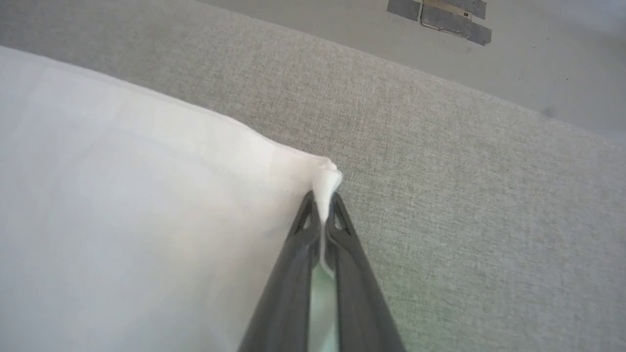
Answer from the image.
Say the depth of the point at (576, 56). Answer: 54.7 centimeters
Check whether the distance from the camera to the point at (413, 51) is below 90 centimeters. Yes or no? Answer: yes
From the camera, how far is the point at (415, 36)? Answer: 50.8 centimeters
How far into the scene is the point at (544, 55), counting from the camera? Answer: 53.7 centimeters
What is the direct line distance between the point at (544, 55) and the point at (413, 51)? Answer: 33.2 centimeters
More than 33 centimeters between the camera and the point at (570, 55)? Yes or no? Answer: yes
